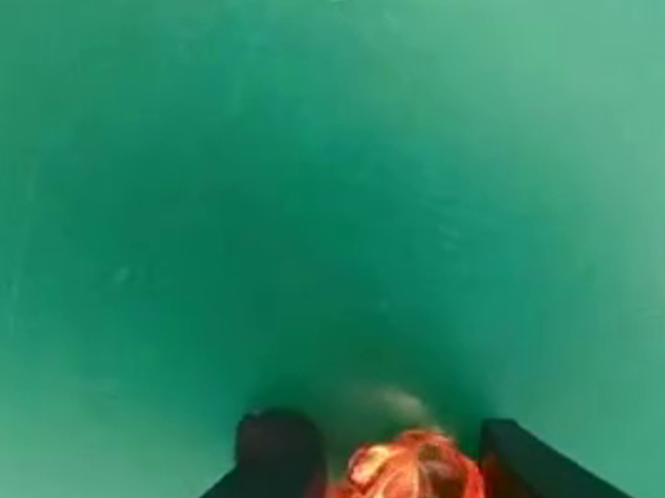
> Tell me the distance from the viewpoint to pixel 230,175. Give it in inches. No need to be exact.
Around 3 in
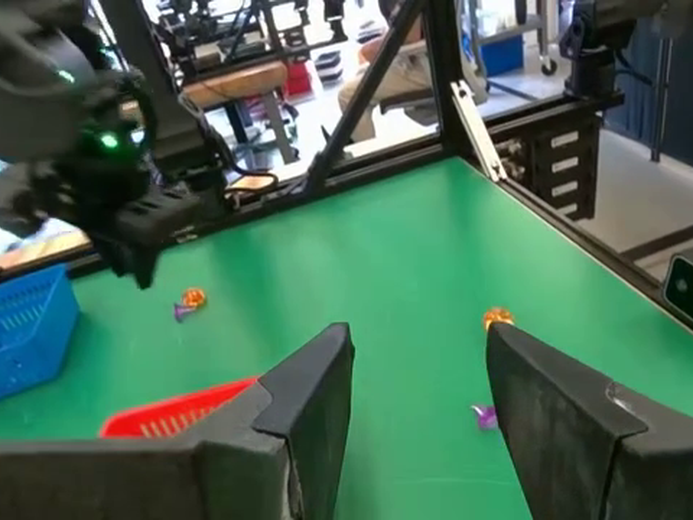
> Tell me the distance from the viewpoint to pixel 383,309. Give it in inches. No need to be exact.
Around 17 in
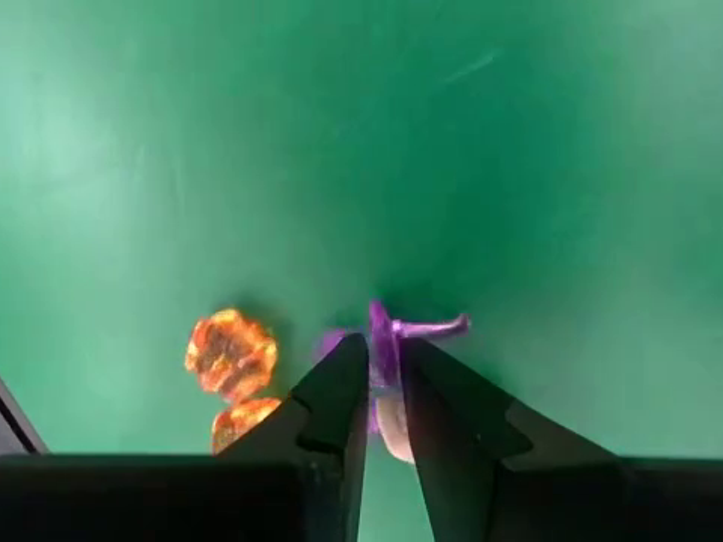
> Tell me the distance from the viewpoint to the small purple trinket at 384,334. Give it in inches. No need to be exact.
Around 4 in
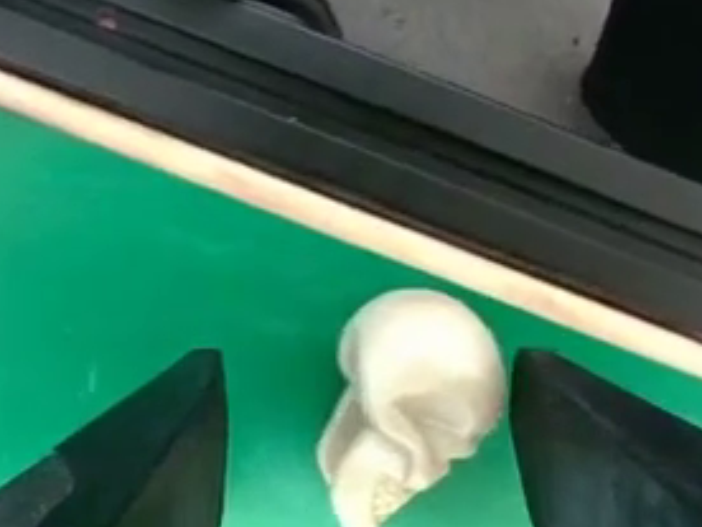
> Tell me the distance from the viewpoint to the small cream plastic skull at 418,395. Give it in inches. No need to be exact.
Around 4 in
